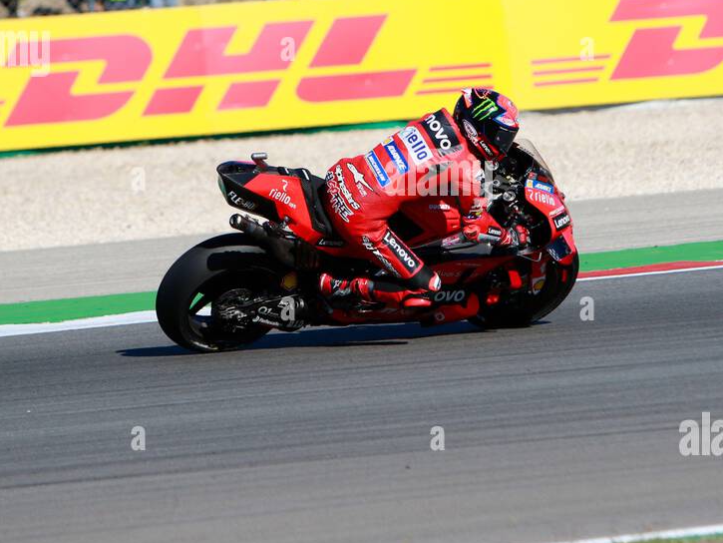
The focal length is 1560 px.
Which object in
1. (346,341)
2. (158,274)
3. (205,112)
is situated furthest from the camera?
(205,112)

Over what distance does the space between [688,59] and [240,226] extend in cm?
884

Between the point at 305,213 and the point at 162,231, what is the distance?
15.6 feet

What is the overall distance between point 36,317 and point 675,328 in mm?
4276

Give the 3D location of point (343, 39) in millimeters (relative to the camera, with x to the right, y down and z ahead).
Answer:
(-181, -2341, 15757)

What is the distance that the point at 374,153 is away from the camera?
8.59m

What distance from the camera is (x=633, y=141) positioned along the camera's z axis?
15.1 m

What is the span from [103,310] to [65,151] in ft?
18.6

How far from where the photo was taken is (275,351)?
904cm

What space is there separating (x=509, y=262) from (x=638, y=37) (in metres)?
7.92

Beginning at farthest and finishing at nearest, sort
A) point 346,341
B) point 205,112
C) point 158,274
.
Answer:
point 205,112 → point 158,274 → point 346,341

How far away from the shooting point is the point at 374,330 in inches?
376

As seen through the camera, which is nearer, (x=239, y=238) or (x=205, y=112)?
(x=239, y=238)

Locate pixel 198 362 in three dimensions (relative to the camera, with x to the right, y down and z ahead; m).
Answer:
(-0.91, 0.51, 8.85)

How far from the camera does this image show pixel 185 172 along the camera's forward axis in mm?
14853

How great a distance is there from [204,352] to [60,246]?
4233 millimetres

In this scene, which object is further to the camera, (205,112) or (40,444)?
(205,112)

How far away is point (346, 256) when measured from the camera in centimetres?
869

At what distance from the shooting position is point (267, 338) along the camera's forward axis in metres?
9.45

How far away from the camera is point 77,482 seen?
22.6 ft

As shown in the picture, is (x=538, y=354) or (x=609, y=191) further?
(x=609, y=191)

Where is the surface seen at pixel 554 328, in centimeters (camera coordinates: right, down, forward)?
(113, 34, 910)

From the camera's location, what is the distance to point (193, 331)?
8907mm
